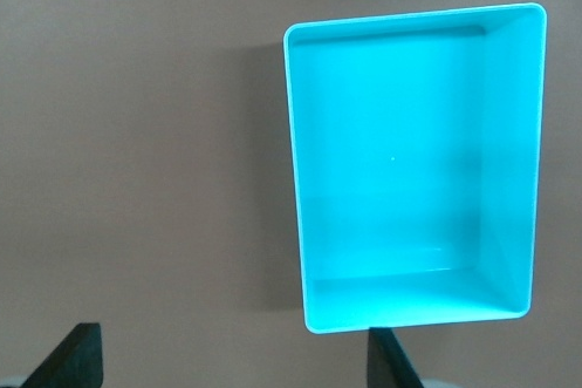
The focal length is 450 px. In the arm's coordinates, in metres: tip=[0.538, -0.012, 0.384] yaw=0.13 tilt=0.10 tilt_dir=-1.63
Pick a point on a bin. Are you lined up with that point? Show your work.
Bin: pixel (396, 157)
Where the gripper would land: (262, 149)
Error right in the picture ≈ 0.161 m
Error up in the picture ≈ -0.011 m
Picture right, in the arm's axes = (cos(yaw), sin(yaw)) = (cos(0.13), sin(0.13)) = (0.992, 0.130)
Picture up, in the arm's axes = (-sin(yaw), cos(yaw)) = (-0.130, 0.992)
Move = error right × picture right + error up × picture up = 0.161 × (0.992, 0.130) + (-0.011) × (-0.130, 0.992) = (0.161, 0.010) m
Goal = tip + move = (0.538, -0.012) + (0.161, 0.010) = (0.699, -0.002) m
Length of the move = √(0.161² + 0.010²) = 0.161 m
Lined up (within 0.02 m)? 0.161 ≥ 0.02, so no
